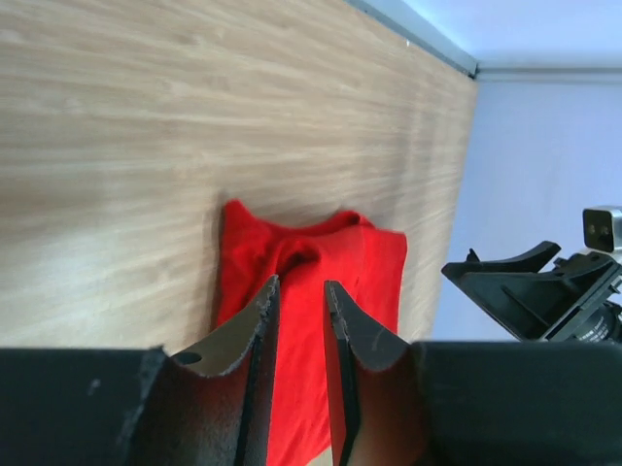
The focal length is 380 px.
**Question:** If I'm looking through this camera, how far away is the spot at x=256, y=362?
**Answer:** 7.2 centimetres.

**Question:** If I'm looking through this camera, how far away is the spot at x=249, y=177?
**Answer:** 22.7 centimetres.

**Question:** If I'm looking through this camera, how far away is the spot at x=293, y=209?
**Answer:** 27.3 centimetres.

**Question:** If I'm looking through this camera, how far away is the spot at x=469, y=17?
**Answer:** 40.7 centimetres.

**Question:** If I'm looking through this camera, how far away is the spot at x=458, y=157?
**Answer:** 63.5 centimetres.

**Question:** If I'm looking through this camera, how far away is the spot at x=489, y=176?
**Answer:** 68.9 centimetres.

